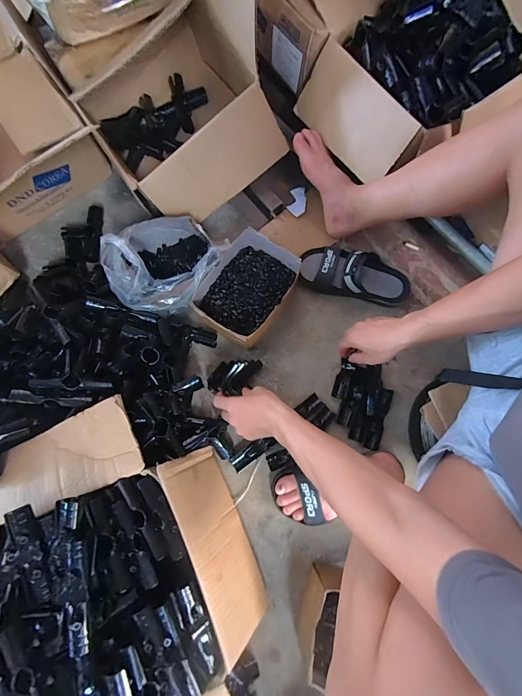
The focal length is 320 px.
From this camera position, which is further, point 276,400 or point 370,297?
point 370,297

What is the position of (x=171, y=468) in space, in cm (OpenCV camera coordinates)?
(-14.9, 20.1, 53.6)

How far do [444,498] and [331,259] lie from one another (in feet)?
1.584

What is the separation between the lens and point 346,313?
28.44 inches

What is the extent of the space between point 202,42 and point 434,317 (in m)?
0.791

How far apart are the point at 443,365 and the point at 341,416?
24.9cm

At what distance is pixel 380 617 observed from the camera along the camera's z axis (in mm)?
310

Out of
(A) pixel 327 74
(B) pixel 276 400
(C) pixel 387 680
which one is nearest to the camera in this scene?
(C) pixel 387 680

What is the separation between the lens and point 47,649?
43.1cm

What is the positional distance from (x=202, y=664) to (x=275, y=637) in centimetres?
20.5

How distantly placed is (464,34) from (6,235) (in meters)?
0.988

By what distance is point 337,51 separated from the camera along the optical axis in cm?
61.6

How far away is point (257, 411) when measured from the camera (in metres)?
0.522

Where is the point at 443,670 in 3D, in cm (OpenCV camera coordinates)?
(14.1, 24.9, 24.9)

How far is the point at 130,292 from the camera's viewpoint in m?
0.599

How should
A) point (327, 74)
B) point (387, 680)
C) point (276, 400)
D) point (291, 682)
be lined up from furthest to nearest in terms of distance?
point (327, 74) > point (291, 682) > point (276, 400) > point (387, 680)

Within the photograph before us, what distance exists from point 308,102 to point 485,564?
2.674 ft

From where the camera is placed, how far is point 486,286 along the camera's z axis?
1.339 ft

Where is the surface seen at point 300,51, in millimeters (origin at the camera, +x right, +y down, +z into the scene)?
(83, -623, 676)

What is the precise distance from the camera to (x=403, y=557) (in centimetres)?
28.6

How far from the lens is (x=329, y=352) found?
0.708 meters

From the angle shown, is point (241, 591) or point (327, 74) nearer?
point (241, 591)
